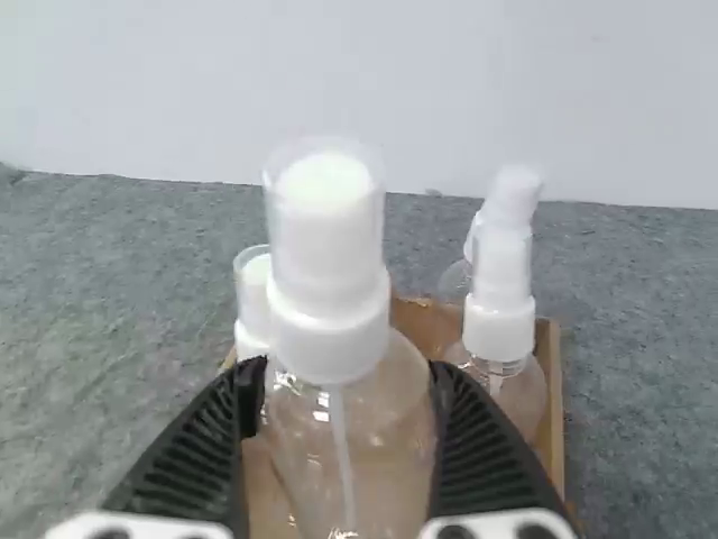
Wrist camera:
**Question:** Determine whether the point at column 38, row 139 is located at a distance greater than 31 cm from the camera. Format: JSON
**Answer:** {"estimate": true}

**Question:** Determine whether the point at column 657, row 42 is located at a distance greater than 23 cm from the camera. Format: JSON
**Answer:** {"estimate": true}

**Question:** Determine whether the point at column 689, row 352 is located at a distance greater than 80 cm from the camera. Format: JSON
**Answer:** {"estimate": false}

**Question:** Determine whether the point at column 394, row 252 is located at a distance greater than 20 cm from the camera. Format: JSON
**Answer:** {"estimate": true}

